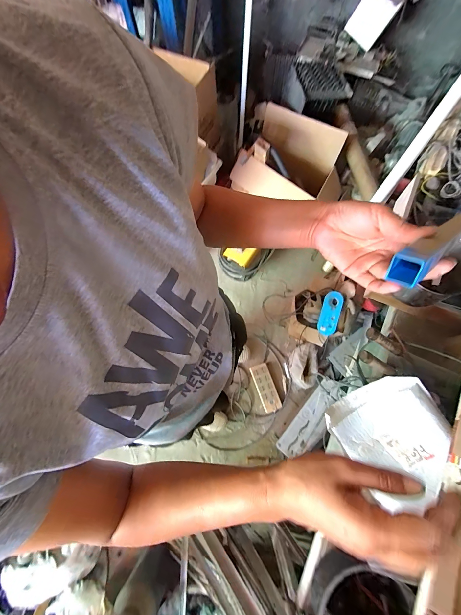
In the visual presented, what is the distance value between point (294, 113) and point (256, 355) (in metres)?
1.219

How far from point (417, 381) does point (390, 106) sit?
1.759 meters

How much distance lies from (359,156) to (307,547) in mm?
1831

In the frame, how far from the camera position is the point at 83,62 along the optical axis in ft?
0.504

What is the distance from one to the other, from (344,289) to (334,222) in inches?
35.69

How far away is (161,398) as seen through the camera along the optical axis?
0.861 feet

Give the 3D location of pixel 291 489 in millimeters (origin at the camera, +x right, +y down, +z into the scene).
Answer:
(55, 165, 232)

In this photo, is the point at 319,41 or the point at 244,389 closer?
the point at 244,389

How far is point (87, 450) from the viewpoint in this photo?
22.0cm

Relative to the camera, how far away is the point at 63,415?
0.193 meters

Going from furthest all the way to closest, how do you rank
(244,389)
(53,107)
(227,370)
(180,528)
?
(244,389)
(227,370)
(180,528)
(53,107)

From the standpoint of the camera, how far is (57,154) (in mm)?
153

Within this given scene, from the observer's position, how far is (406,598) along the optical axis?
1.811 ft

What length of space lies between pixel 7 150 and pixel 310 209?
29.0 centimetres

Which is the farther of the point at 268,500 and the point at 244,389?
the point at 244,389

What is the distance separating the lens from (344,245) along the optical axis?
31.8 centimetres

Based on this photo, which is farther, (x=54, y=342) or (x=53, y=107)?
(x=54, y=342)

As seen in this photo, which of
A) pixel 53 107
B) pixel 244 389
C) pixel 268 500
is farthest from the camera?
pixel 244 389

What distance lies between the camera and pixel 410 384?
1.916 ft

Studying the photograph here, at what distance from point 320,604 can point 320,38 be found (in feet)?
7.429

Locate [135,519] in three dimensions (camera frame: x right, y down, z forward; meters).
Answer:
(-0.104, 0.233, 0.278)

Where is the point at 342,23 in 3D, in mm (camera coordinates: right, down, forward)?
(598, -1513, 1455)

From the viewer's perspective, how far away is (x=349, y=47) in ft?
4.584
